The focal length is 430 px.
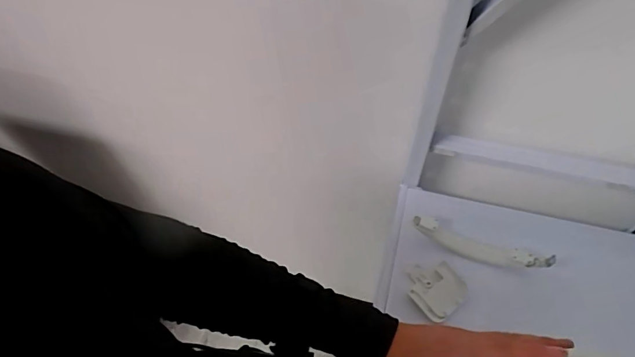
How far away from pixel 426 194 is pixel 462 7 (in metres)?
0.359

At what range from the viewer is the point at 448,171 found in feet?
2.475

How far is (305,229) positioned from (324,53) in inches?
22.30

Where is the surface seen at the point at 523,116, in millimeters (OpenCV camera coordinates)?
(288, -86, 599)

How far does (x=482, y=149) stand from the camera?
24.56 inches

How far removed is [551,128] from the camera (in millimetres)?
603

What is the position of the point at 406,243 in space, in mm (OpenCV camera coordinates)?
(140, 102, 676)

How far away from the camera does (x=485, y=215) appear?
28.02 inches

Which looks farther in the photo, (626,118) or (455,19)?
(626,118)

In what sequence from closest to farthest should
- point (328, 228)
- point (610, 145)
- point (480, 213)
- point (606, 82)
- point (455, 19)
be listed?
point (455, 19) < point (606, 82) < point (610, 145) < point (480, 213) < point (328, 228)

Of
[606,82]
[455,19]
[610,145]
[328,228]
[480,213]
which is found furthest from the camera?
[328,228]

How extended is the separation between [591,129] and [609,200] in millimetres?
199

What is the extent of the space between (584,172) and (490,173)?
0.500 feet

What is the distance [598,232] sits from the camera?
67.0 cm

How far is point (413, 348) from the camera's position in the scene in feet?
1.322

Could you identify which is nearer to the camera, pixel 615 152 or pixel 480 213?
pixel 615 152

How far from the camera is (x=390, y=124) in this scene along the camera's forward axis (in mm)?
565

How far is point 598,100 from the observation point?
55.8cm

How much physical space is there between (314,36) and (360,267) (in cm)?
64.6

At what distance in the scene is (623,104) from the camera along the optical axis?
1.817 feet

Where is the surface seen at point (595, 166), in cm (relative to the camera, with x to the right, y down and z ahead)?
(39.4, -1.8, 60.6)

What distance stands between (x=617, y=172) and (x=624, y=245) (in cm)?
13.1

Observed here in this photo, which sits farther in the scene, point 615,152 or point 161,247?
point 615,152
